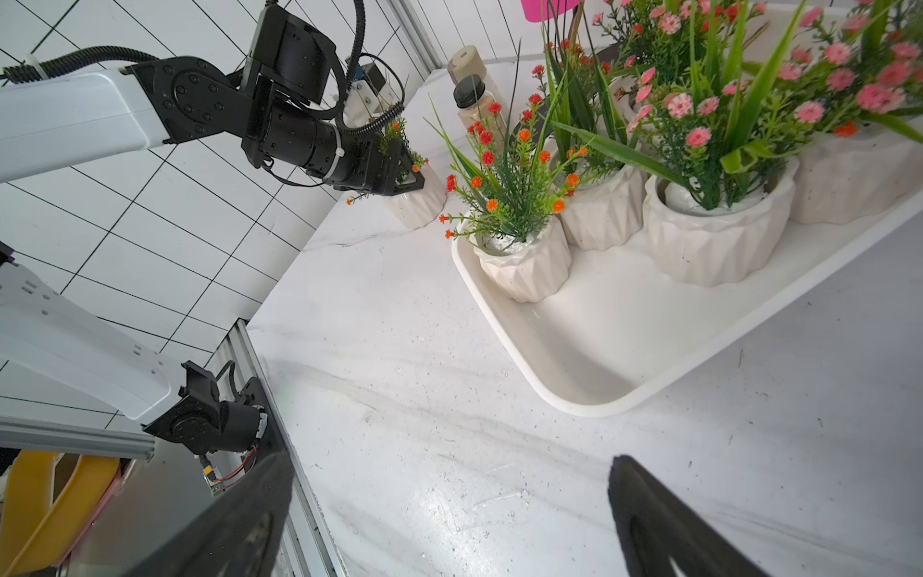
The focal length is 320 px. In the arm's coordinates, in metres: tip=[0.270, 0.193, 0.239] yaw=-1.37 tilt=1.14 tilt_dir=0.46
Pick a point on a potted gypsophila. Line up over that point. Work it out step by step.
Potted gypsophila: at (726, 137)
Where the gripper would land: (586, 509)
Gap right in the picture ≈ 0.141 m
Gap up in the picture ≈ 0.167 m
Picture right, in the arm's axes = (cos(yaw), sin(yaw)) = (cos(-1.37), sin(-1.37)) = (0.199, -0.980)
Picture up, in the arm's axes = (-sin(yaw), cos(yaw)) = (0.980, 0.199)
Move = gap right × picture right + gap up × picture up = 0.141 × (0.199, -0.980) + 0.167 × (0.980, 0.199) = (0.192, -0.105) m
Goal = tip + move = (0.270, 0.193) + (0.192, -0.105) = (0.462, 0.088) m
Distance to move = √(0.192² + (-0.105)²) = 0.219 m
Lined up before moving (within 0.02 m)? 0.219 ≥ 0.02, so no
